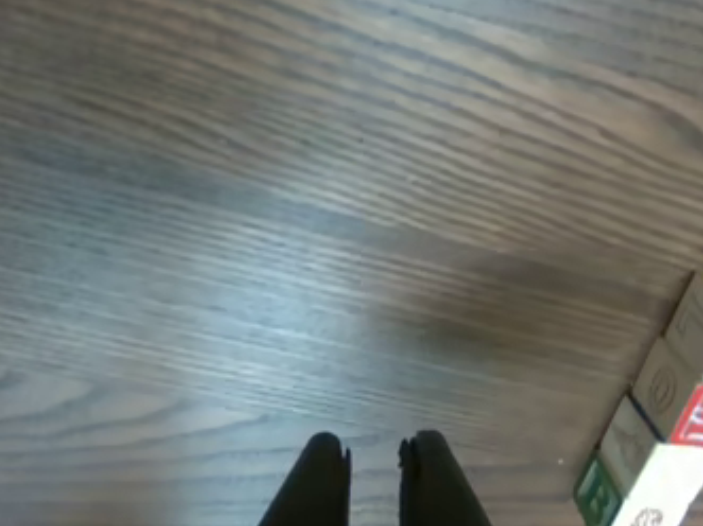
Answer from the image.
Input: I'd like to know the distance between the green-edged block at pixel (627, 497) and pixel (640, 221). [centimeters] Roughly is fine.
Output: about 11 centimeters
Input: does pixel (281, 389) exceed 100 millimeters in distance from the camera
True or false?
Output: true
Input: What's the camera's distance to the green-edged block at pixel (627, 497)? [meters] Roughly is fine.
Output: about 0.28 meters
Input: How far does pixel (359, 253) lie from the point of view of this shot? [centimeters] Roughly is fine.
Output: about 24 centimeters
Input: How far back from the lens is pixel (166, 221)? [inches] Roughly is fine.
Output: about 9 inches
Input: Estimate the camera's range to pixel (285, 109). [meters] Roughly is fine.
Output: about 0.21 meters
